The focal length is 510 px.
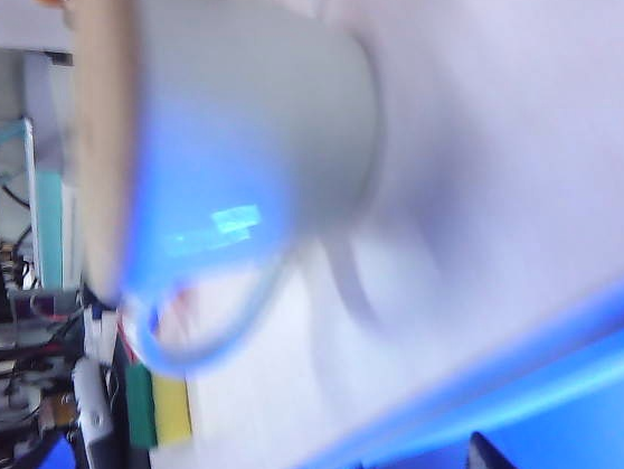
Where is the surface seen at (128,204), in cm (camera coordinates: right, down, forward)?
(-4.0, -0.7, 11.1)

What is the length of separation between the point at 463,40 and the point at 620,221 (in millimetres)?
60

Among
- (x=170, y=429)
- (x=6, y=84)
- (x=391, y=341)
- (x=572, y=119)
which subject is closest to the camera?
(x=572, y=119)

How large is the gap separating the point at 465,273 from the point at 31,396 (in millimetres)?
1955

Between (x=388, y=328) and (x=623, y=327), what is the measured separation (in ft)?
0.23

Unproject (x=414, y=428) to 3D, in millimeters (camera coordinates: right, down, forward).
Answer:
(32, 60, 158)

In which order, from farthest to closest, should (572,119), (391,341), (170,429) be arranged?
(170,429) → (391,341) → (572,119)

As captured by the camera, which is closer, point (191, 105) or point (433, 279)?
point (191, 105)

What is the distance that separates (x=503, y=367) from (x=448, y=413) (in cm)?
3.0

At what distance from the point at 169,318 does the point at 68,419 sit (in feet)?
4.03

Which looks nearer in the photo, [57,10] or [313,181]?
[313,181]

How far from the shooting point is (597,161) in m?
0.10

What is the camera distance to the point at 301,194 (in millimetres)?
141

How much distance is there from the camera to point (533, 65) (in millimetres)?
110

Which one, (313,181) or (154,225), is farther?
(313,181)

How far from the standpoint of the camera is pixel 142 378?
1.311 feet

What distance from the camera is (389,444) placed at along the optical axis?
17.3 centimetres

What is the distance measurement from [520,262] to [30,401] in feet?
6.48

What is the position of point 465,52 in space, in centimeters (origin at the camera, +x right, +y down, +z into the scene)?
(3.8, -4.5, 12.6)

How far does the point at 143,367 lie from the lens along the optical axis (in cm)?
39.7

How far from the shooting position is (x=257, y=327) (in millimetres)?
257

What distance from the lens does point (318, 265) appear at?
0.647ft

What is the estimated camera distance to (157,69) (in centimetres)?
10.9
